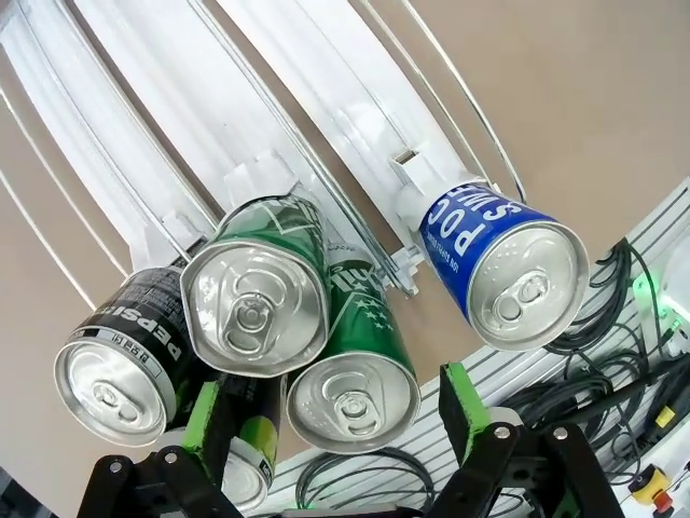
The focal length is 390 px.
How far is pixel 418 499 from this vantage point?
569 millimetres

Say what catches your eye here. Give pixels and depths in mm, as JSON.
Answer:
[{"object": "green can", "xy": [350, 394], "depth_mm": 138}, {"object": "blue Pocari Sweat can", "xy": [507, 271], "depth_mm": 126}]

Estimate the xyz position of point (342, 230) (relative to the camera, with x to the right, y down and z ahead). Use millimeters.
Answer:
(-2, -22, 254)

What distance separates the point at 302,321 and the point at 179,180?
16.2 cm

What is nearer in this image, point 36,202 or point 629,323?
point 36,202

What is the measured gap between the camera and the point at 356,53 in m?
0.219

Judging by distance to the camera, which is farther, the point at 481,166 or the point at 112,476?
the point at 481,166

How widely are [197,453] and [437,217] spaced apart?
0.137 metres

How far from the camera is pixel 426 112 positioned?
0.233m

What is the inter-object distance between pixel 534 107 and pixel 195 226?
0.820 feet

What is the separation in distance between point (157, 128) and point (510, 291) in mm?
228

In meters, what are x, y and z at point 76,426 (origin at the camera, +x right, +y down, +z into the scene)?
(-0.281, 0.171, 0.315)

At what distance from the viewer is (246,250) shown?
0.119 m

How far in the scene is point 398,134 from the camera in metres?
0.237

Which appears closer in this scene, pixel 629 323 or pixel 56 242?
pixel 56 242

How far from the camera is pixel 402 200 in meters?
0.227

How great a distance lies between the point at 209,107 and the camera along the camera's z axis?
8.84 inches

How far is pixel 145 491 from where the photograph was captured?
0.083 meters
